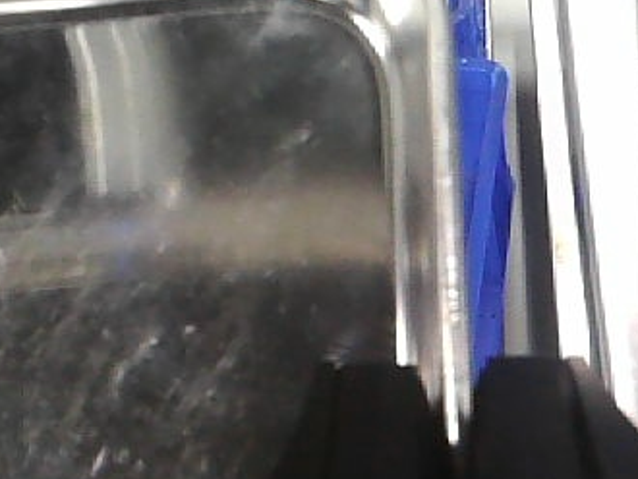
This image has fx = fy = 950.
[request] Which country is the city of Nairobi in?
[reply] Nairobi is in Kenya.
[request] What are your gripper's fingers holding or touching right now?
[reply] Possibly the metal tray's rim
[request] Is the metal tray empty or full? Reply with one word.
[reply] Empty
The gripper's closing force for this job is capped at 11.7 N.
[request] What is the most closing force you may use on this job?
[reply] 11.7 N
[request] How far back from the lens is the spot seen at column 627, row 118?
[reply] 28.3 centimetres.
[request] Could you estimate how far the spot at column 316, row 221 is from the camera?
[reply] 19.4 centimetres.
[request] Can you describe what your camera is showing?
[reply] Two dark gripper fingers are at the rim of a shiny metal tray, with something bright blue just beyond its edge.
